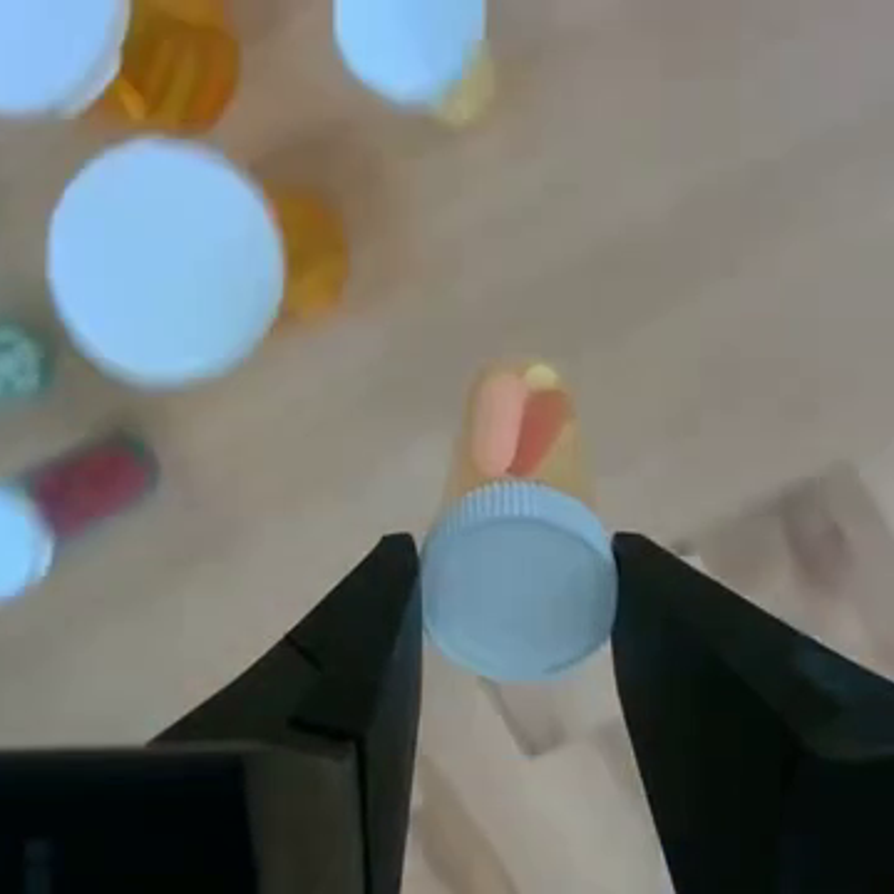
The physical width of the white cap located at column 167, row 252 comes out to 4.6 centimetres.
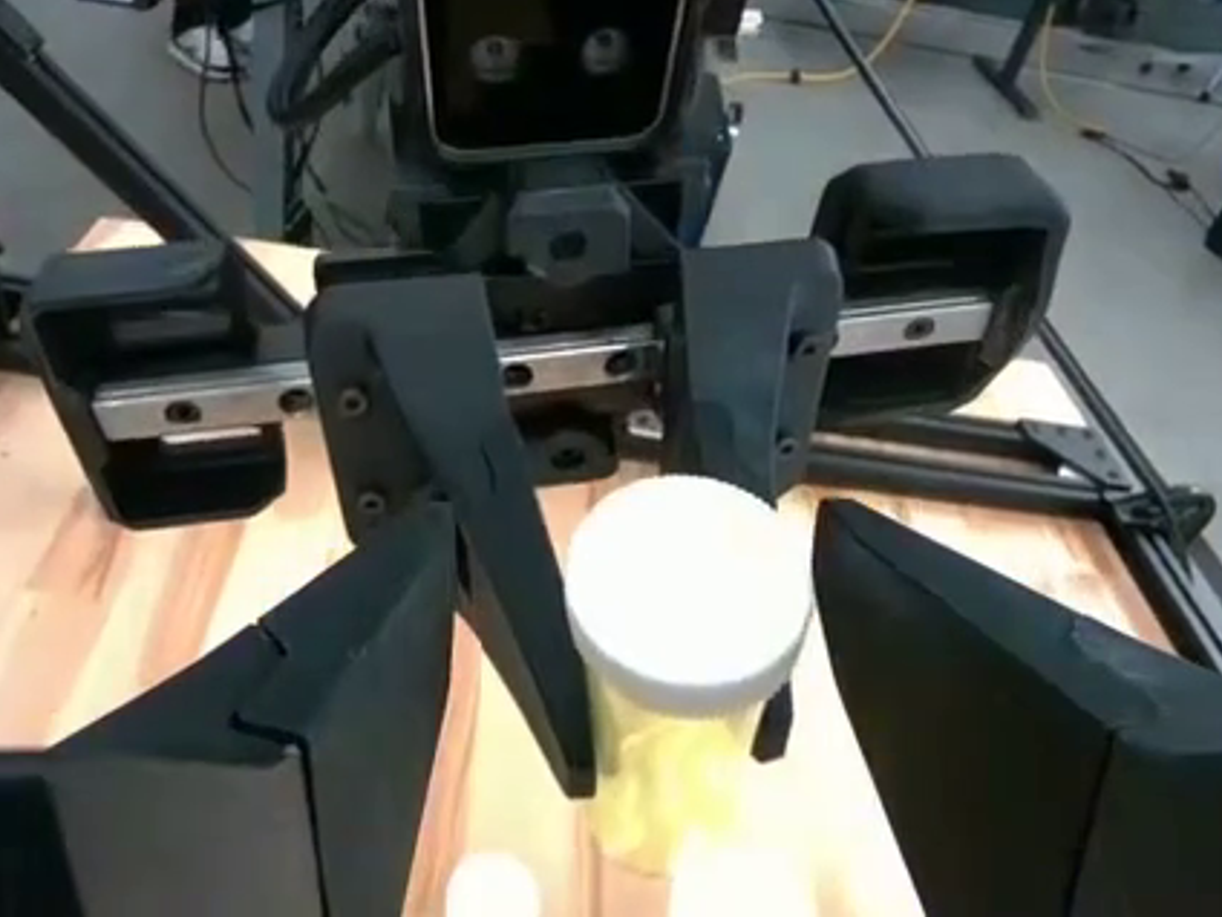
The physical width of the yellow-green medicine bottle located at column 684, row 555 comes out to 2.0 centimetres.
